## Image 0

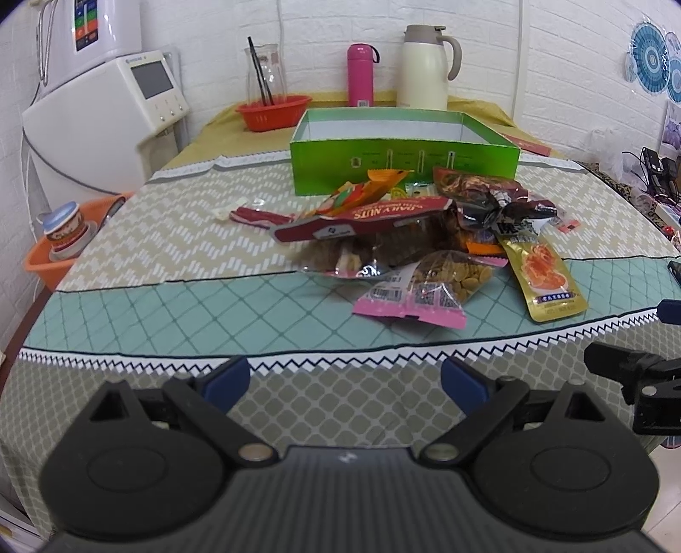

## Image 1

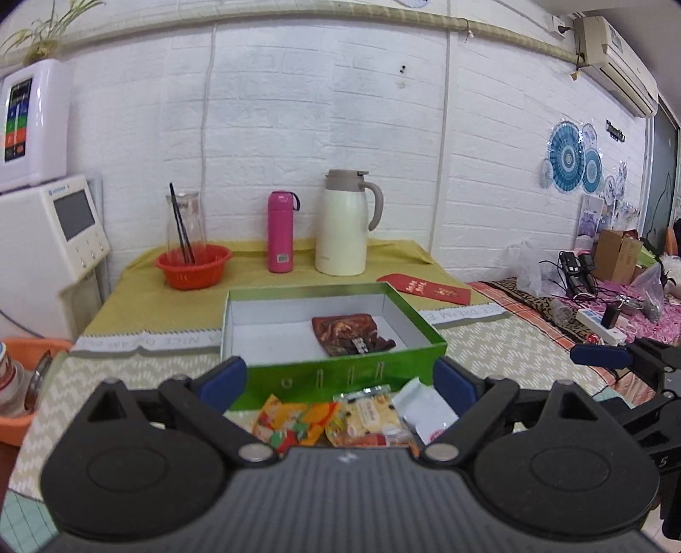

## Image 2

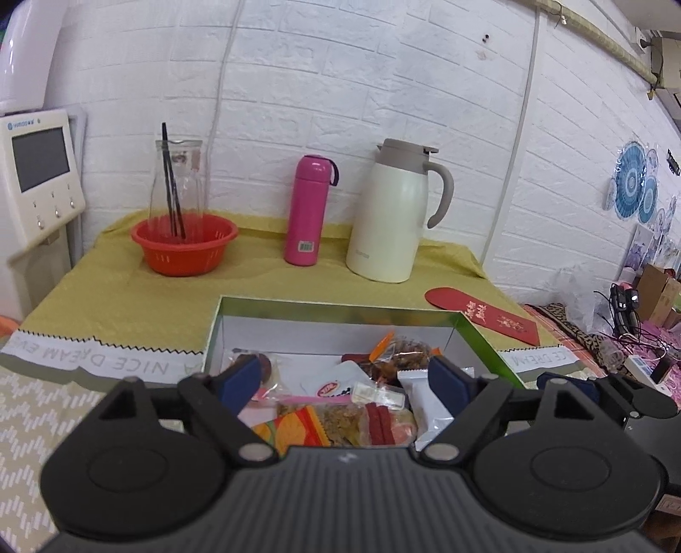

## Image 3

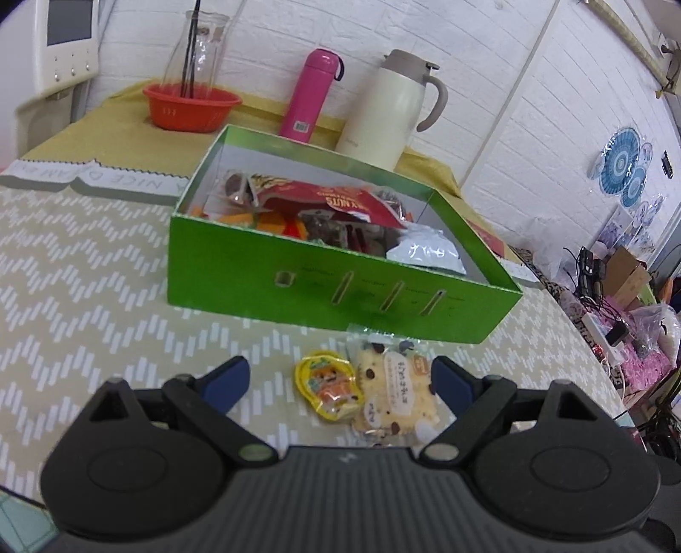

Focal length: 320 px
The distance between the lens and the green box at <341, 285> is 20.1 centimetres.
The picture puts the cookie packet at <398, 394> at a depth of 19.1 centimetres.
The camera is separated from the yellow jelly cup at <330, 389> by 17.2 centimetres.
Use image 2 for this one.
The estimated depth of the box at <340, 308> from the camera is 33.0 centimetres.
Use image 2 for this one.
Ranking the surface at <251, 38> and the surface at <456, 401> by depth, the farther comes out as the surface at <251, 38>.
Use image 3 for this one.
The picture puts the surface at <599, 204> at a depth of 97.7 centimetres.
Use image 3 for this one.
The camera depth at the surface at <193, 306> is 19.0 centimetres.
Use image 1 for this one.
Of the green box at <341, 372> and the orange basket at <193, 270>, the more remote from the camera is the orange basket.
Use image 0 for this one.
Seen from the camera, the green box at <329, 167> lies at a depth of 34.3 centimetres.
